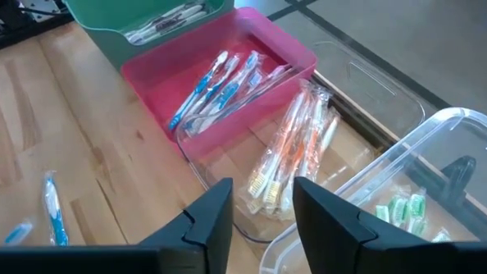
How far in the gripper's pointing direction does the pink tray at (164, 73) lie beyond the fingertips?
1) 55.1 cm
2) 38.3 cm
2)
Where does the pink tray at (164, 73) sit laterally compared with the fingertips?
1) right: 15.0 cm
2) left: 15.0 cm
2)
